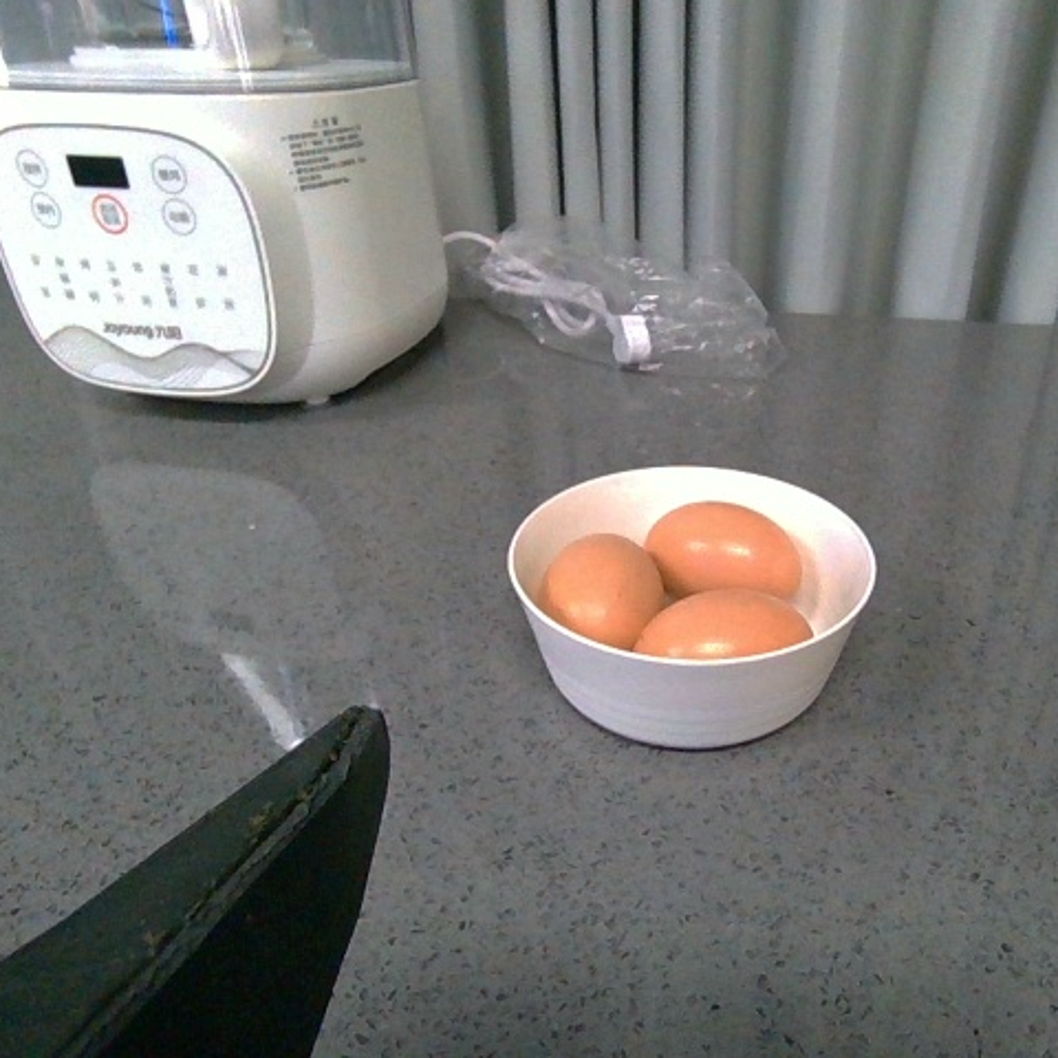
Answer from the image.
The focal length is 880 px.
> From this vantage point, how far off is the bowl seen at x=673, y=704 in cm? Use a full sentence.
As far as I can tell, the bowl seen at x=673, y=704 is 25 cm from the camera.
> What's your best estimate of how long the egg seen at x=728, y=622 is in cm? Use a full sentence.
Along its longest axis, the egg seen at x=728, y=622 measures 5 cm.
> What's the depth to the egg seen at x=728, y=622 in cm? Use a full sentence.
The camera sees the egg seen at x=728, y=622 at a depth of 26 cm.
